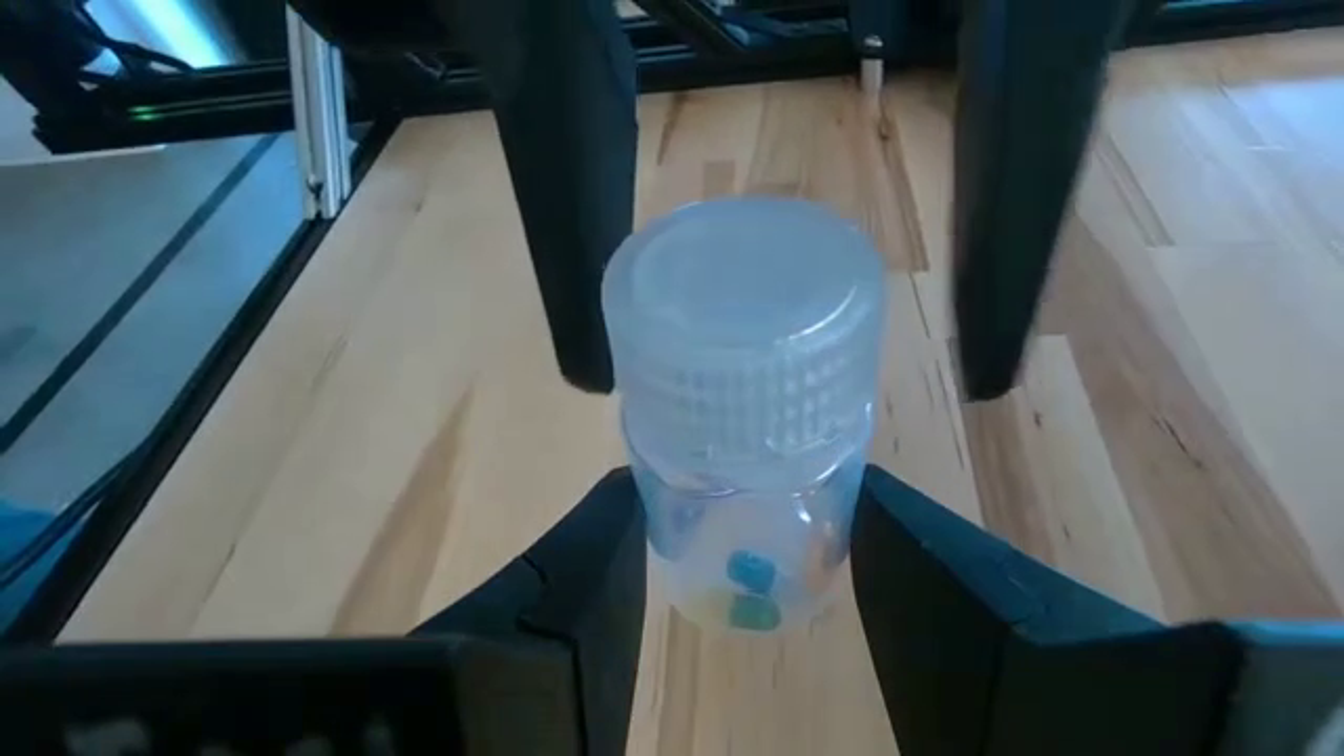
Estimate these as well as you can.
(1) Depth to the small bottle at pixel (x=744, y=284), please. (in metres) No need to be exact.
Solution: 0.08 metres.
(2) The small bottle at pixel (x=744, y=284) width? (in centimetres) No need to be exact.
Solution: 3 centimetres.
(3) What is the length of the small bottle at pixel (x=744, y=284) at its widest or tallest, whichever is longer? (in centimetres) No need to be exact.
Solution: 6 centimetres.
